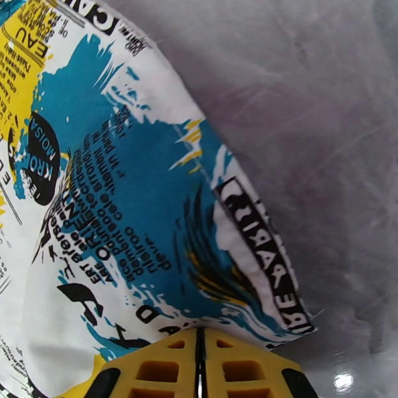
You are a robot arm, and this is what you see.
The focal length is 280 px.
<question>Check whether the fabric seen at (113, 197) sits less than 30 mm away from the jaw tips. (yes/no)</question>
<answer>no</answer>
